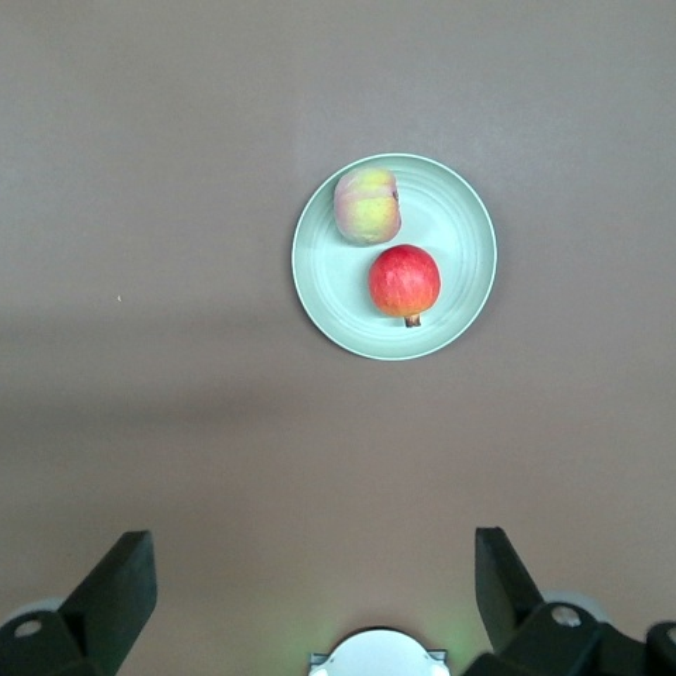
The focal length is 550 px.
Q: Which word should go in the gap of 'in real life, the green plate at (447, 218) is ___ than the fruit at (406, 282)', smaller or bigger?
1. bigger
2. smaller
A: 1.
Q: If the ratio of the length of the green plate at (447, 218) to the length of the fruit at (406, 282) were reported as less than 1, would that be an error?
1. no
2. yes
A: 2.
